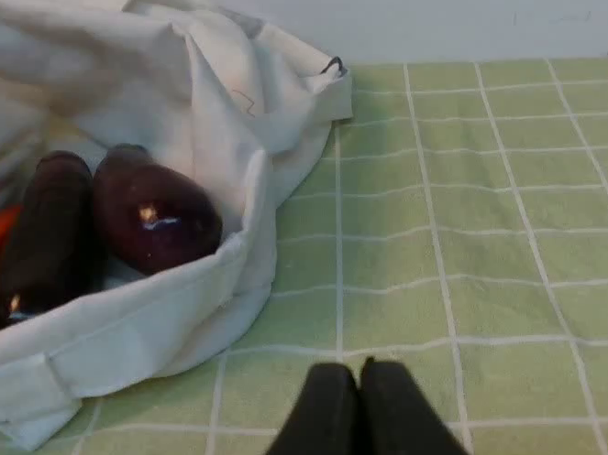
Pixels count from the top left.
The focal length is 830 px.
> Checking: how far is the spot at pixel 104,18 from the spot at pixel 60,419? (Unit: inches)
6.9 in
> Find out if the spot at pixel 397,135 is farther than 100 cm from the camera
No
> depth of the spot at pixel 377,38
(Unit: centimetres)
56.7 cm
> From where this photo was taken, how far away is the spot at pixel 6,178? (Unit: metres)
0.403 m
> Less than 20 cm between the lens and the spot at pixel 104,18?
No
